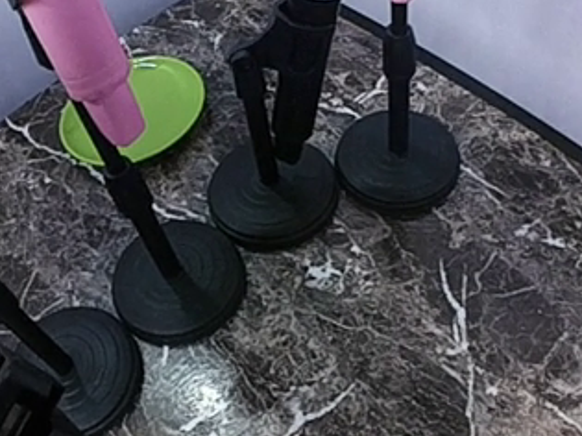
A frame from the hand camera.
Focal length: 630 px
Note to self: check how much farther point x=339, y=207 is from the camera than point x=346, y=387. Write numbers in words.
Ninety millimetres.
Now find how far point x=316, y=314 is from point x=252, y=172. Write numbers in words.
One hundred thirty-eight millimetres.
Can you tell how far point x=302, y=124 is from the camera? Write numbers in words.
Four hundred sixty-two millimetres.
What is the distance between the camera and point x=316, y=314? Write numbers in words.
Four hundred seventy-five millimetres.
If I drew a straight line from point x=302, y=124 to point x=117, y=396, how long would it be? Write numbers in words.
Two hundred forty millimetres.
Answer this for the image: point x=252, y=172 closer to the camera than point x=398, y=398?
No.
